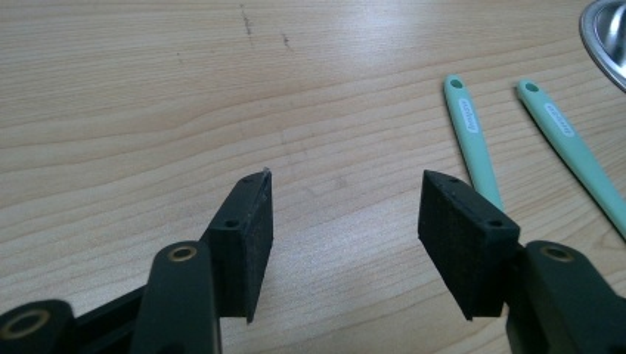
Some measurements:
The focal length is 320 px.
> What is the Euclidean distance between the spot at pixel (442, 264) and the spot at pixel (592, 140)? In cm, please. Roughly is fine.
Around 17 cm.
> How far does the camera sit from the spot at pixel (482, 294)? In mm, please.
Depth: 73 mm.
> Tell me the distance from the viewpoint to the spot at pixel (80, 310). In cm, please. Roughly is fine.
That's 12 cm.
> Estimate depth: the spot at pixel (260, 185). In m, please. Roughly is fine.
Depth: 0.09 m.
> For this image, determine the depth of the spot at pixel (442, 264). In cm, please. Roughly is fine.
The spot at pixel (442, 264) sits about 9 cm away.
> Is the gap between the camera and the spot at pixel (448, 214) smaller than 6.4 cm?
no
